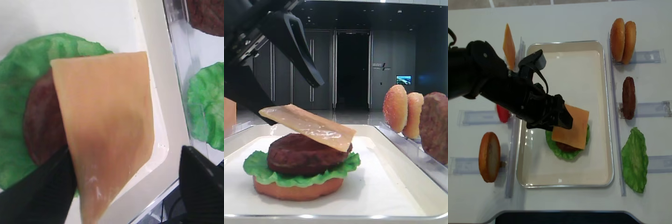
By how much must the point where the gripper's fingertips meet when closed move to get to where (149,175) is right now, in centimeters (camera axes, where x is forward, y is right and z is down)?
(13.0, 3.2, 4.7)

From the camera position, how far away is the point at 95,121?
124 mm

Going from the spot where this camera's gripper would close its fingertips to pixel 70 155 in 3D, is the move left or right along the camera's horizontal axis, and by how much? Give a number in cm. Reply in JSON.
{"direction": "left", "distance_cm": 2.8}

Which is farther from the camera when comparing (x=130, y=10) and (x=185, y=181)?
(x=130, y=10)

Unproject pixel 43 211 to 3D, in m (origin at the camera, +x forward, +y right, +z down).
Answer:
(0.081, -0.023, 0.033)

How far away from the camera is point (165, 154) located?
0.26m

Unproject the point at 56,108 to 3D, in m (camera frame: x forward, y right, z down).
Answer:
(0.139, -0.033, -0.002)

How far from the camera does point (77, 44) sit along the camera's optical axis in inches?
6.25

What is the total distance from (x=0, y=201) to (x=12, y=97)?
83mm

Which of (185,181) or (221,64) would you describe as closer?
(185,181)

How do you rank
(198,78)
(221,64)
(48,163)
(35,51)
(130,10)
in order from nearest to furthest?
(48,163) → (35,51) → (130,10) → (221,64) → (198,78)

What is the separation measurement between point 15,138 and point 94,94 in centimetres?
6.2

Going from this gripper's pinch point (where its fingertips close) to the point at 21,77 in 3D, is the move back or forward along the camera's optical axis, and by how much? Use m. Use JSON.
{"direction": "forward", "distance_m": 0.022}

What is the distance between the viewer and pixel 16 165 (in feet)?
0.50

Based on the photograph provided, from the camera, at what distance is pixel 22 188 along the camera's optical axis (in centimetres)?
8.1

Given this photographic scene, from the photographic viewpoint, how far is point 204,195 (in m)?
0.09

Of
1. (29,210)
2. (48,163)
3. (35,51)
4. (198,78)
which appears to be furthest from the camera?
(198,78)

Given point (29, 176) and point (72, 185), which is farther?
point (72, 185)

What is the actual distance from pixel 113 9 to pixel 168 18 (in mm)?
68

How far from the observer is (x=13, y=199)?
0.243 ft

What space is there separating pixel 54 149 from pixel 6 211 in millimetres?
78

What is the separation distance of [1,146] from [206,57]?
252 mm

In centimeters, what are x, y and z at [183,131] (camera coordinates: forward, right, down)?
(24.7, 7.8, 2.2)

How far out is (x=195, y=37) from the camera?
26.9 cm

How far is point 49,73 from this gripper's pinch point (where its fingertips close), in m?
0.07

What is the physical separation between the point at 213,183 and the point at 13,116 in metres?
0.12

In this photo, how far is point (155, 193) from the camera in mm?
240
